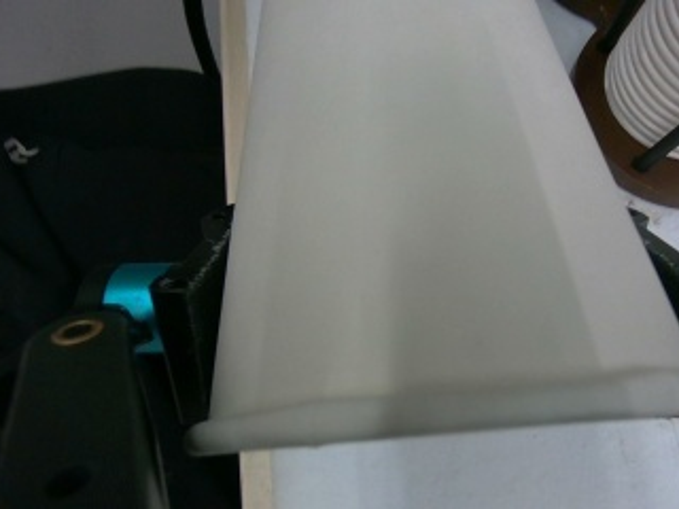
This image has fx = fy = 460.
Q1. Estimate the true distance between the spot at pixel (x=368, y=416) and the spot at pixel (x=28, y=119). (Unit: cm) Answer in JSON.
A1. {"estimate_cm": 48.5}

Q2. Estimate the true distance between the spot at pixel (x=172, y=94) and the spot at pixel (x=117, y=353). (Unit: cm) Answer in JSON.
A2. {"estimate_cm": 43.3}

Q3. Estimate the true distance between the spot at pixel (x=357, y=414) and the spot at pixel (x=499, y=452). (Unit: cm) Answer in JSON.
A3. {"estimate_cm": 14.1}

